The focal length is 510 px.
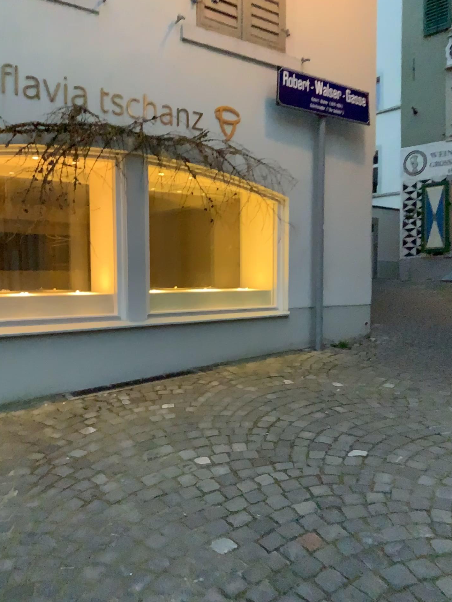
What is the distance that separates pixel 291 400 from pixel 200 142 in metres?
2.31

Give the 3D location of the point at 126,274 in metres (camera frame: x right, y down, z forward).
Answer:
(-0.81, -0.22, 4.11)

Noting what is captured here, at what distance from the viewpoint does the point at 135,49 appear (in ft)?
13.1

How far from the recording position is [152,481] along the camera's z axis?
247 centimetres

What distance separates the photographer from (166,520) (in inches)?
85.2

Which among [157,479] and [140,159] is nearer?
[157,479]

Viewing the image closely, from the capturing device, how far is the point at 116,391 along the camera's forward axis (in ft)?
12.3

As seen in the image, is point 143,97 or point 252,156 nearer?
point 143,97

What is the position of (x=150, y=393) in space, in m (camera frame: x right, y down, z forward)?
(-0.55, 0.67, 3.69)

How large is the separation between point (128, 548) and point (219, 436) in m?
1.07

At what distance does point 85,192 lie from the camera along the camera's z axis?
3.95m

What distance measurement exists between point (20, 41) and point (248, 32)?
208cm

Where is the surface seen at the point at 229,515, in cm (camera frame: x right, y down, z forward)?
(1, 92, 219)

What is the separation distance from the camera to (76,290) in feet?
13.2

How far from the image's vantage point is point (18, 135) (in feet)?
11.0

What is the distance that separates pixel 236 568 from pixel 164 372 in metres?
2.46

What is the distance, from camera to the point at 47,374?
3741mm

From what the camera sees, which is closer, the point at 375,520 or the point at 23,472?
the point at 375,520

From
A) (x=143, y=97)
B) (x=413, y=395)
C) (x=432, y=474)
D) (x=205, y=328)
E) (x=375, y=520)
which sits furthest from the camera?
(x=205, y=328)

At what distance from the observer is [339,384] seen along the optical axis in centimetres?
389

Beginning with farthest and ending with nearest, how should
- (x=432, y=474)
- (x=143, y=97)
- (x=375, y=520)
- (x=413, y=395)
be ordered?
(x=143, y=97)
(x=413, y=395)
(x=432, y=474)
(x=375, y=520)

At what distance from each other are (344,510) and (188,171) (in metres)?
2.92

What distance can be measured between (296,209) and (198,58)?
1631mm
